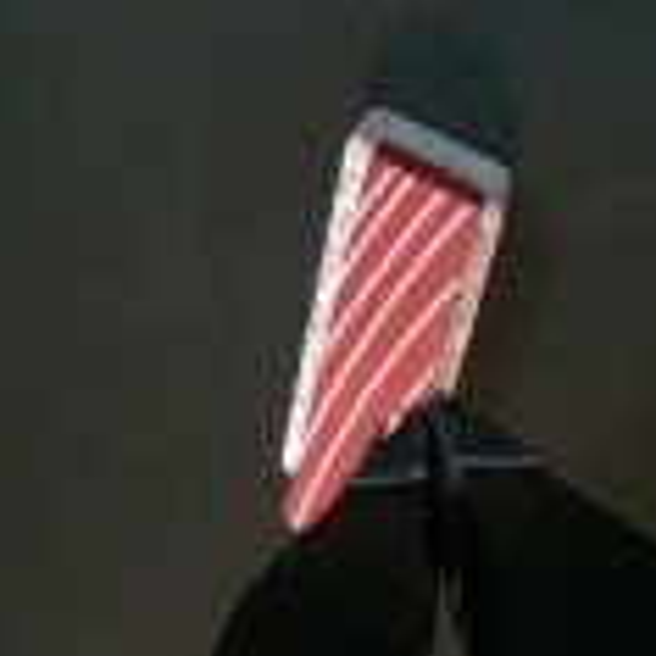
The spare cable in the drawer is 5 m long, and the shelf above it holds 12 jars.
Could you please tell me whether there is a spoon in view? No, there isn't.
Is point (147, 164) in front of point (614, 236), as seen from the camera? No
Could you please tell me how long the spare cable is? The spare cable is 5 m long.
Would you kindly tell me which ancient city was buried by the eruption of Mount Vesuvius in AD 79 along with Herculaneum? Pompeii was buried along with Herculaneum.
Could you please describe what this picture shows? It shows what looks like a piece of salmon sushi, with pink stripes and white rice-like sides, lying on a dark surface near a gripper.
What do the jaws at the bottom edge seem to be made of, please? They seem to be made of plastic or rubber.
